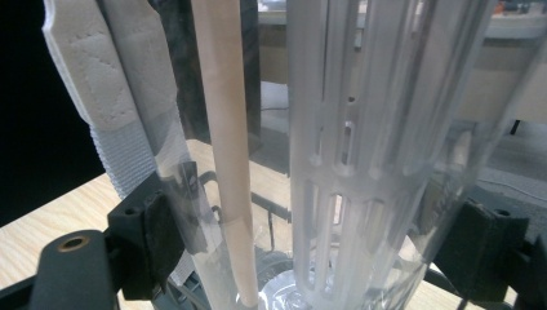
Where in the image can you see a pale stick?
(226, 149)

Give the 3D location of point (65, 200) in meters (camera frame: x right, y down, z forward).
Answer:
(-0.292, 0.065, 0.391)

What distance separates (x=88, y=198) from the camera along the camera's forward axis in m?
0.393

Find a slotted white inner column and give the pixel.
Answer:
[348,129]

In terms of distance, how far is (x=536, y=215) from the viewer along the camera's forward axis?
1.098 m

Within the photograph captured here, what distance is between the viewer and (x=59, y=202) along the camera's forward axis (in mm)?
389

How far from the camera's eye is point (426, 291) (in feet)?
0.828

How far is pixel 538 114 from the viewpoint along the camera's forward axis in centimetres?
117.3

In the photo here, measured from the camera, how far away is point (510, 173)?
4.351 ft

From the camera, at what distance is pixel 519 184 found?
4.129ft

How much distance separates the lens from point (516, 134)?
1.613 m
